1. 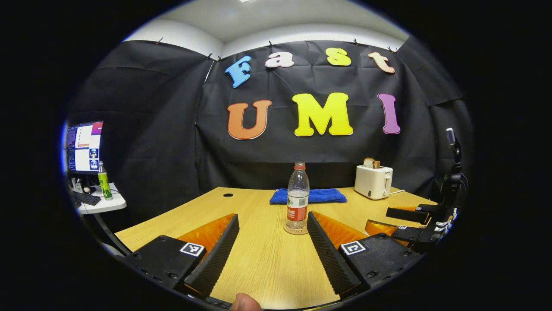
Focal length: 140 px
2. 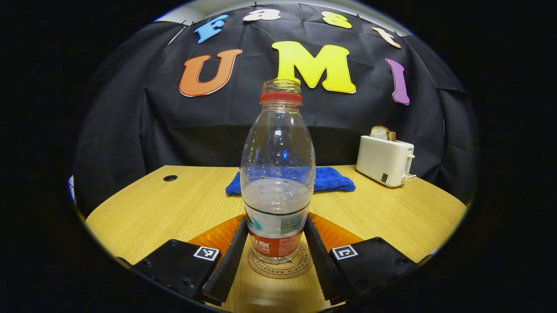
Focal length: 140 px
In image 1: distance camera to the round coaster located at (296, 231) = 31.6 centimeters
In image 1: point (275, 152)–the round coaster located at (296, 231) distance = 51.3 centimeters
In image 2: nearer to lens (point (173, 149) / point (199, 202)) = point (199, 202)
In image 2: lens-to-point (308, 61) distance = 42.3 centimeters
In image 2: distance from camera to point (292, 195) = 8.6 centimeters
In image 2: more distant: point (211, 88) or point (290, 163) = point (211, 88)
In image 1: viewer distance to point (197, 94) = 83.2 centimeters
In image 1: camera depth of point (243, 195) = 67.1 centimeters
